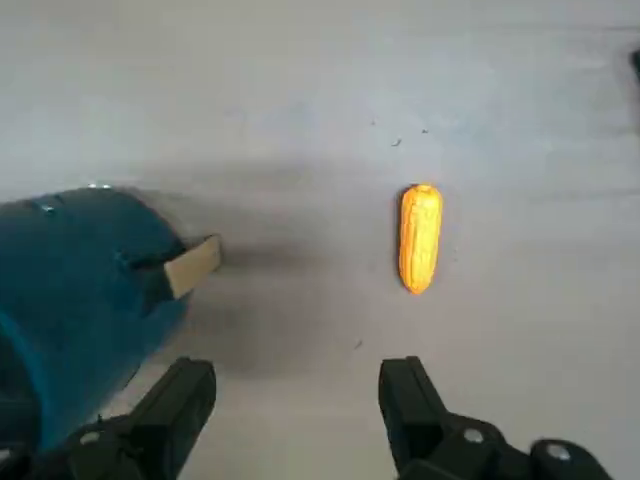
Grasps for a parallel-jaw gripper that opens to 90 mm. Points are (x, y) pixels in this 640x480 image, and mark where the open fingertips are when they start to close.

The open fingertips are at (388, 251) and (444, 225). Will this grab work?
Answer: Yes

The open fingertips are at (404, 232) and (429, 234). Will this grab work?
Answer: No

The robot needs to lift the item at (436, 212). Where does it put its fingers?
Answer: [[390, 238], [442, 238]]

